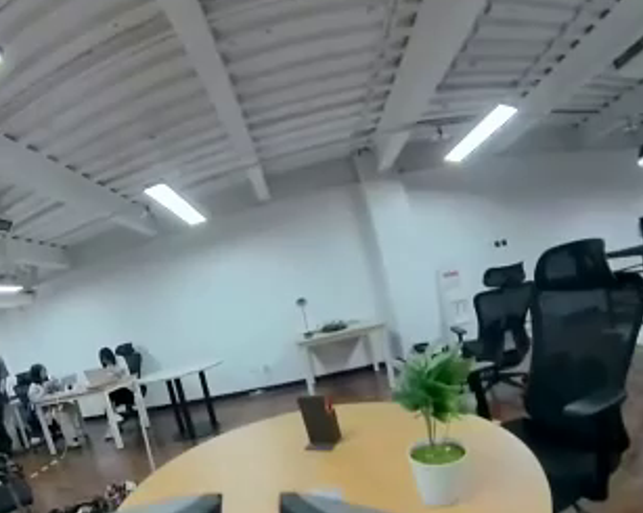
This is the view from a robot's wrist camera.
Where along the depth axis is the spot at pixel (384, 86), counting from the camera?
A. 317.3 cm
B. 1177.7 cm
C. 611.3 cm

A

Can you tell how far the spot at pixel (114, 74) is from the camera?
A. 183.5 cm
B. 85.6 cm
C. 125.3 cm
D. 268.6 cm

A

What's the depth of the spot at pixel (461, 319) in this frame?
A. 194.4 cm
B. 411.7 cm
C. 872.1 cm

B

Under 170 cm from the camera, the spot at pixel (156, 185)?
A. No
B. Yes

A

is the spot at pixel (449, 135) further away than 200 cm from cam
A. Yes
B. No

A

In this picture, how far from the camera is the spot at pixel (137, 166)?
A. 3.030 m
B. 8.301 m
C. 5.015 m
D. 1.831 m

A

